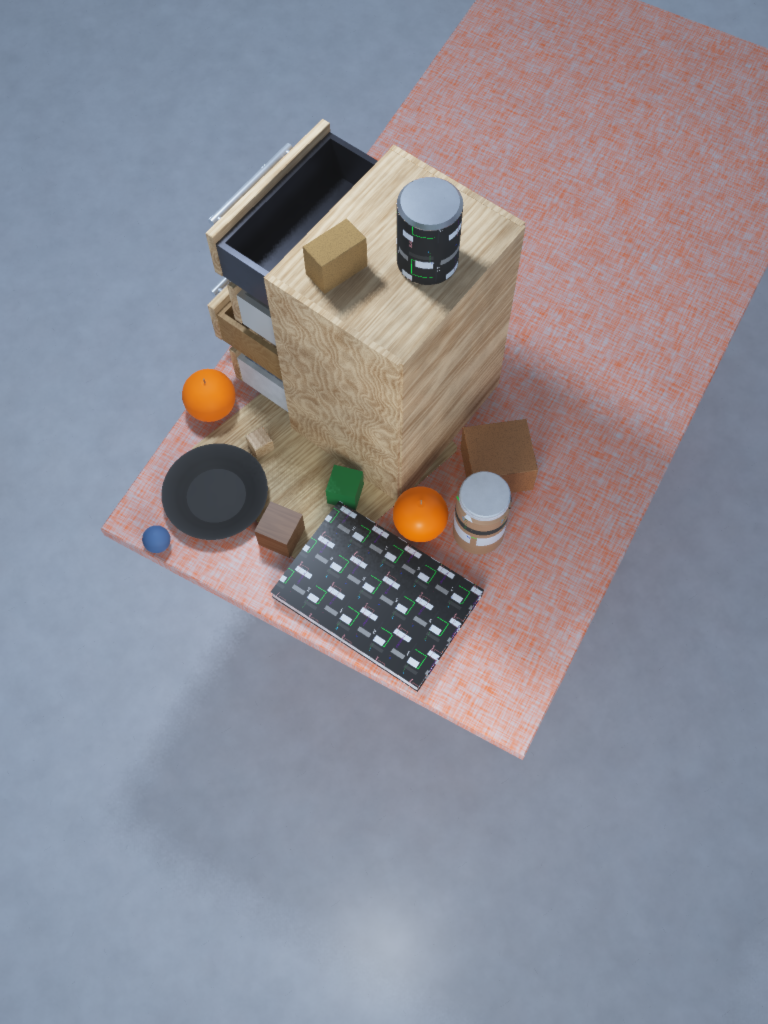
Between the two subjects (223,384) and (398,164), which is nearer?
(398,164)

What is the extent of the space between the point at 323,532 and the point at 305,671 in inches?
27.26

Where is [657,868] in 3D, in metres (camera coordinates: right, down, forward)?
(0.507, 0.661, 2.019)

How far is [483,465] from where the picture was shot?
5.065 feet

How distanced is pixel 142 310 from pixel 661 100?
4.083ft

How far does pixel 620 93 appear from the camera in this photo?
1909 mm

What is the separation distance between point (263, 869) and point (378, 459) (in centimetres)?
92.3

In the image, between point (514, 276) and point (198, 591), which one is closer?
point (514, 276)

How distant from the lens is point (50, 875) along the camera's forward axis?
2.02 meters

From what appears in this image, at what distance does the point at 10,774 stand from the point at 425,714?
31.89 inches

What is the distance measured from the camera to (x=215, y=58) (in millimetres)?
2844

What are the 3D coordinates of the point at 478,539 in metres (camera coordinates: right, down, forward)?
(0.131, 0.038, 1.505)

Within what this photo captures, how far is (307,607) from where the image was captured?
150.7 centimetres

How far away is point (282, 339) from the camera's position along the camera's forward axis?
4.616 feet

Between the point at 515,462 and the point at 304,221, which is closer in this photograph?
the point at 304,221

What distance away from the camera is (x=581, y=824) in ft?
6.73

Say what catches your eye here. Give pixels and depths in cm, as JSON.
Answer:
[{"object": "block", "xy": [345, 486], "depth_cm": 155.7}]

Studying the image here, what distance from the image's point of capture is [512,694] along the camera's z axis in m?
1.48
